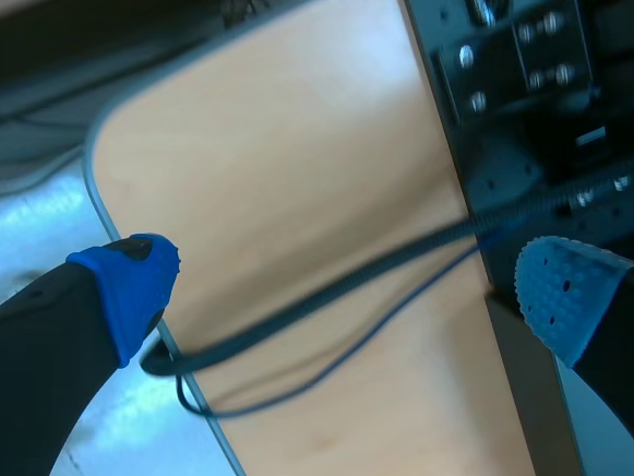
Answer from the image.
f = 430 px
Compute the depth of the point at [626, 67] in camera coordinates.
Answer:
9 inches.
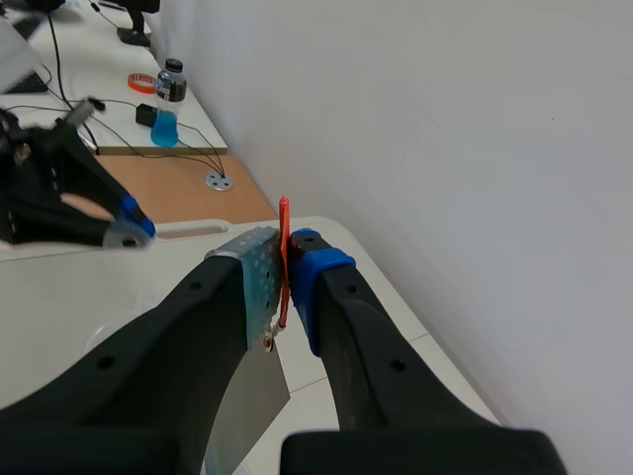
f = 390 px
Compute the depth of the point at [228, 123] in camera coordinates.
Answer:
45 inches.
